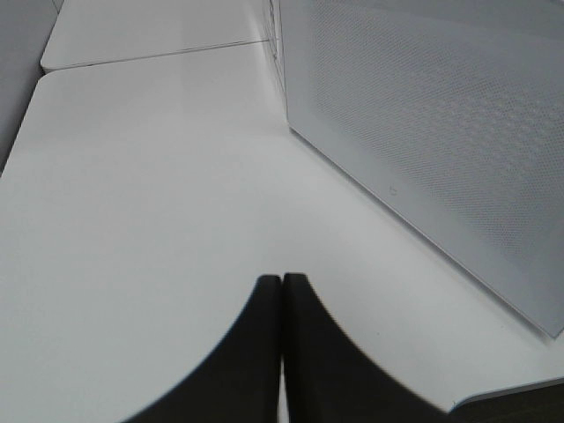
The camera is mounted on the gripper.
Prompt: What's the range from the camera to the microwave door near (440, 132)?
Response: Looks like 33.6 cm.

Prompt: What's the range from the camera to pixel (453, 245)?
Response: Looks like 39.4 cm.

Prompt: What's the range from the camera to pixel (189, 174)?
Response: Looks like 52.0 cm.

Prompt: What's the range from the camera to pixel (298, 288)?
Response: Looks like 10.6 cm.

Prompt: What's the range from the camera to pixel (549, 116)?
Response: Looks like 25.7 cm.

Prompt: What's the range from the camera to pixel (299, 330)?
Response: Looks like 8.7 cm.

